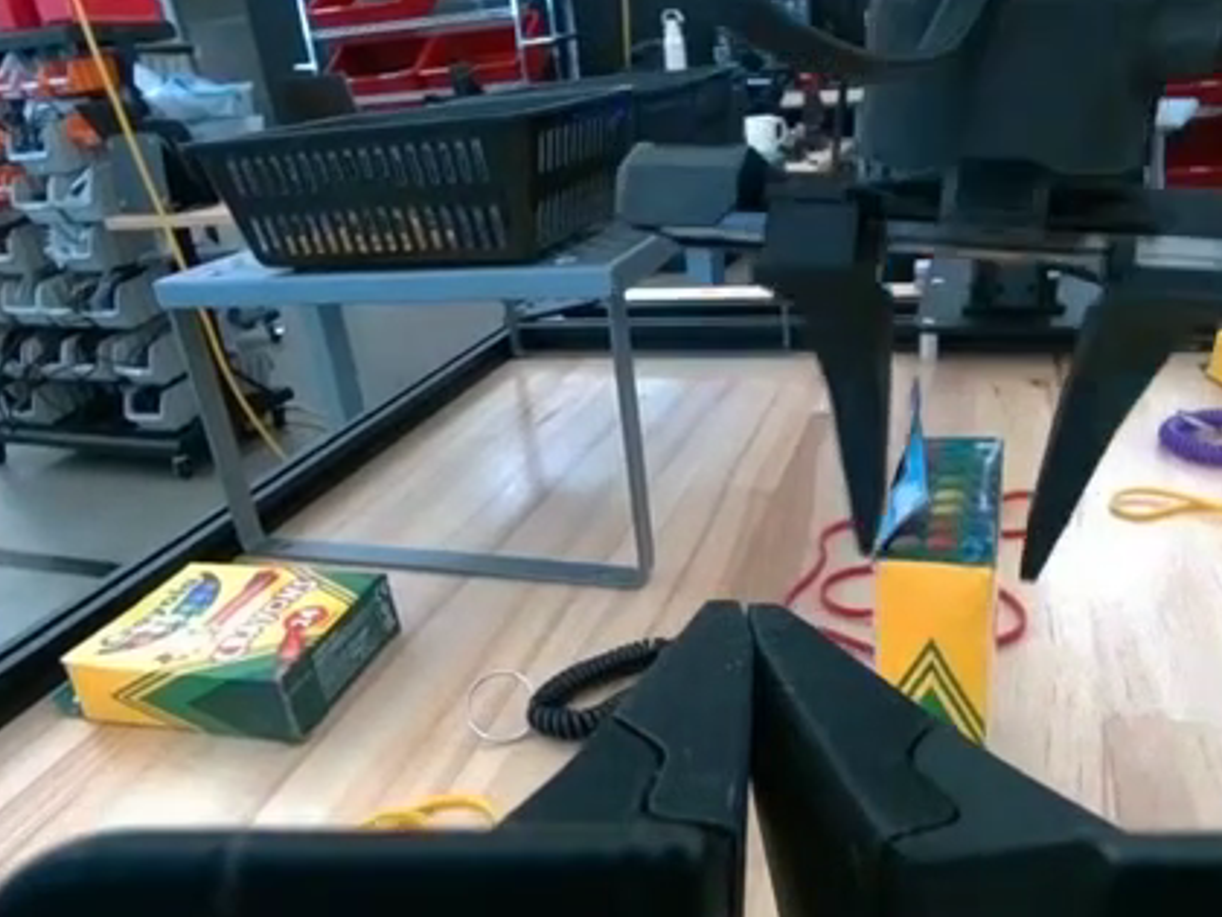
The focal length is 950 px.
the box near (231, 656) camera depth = 330 millimeters
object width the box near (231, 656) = 104 millimeters
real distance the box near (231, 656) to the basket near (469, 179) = 188 millimeters
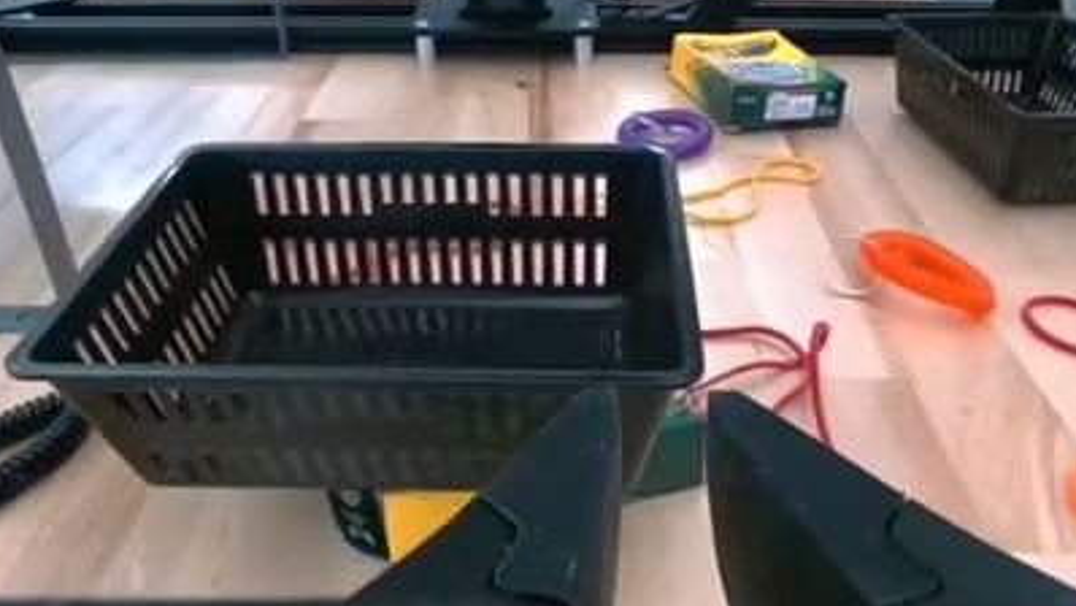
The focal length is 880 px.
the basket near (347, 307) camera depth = 295 millimeters
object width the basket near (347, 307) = 151 millimeters
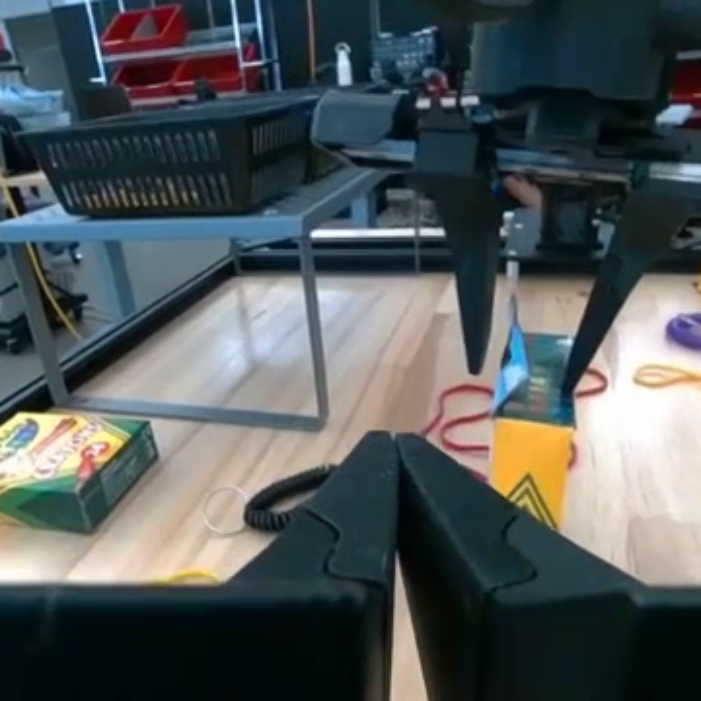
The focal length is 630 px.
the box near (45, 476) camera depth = 331 millimeters
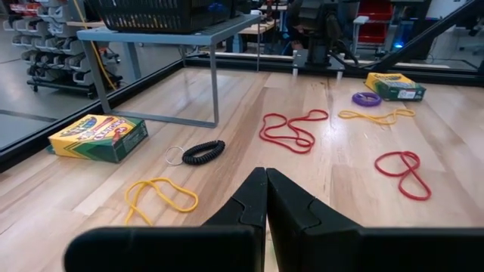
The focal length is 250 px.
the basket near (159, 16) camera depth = 313 millimeters
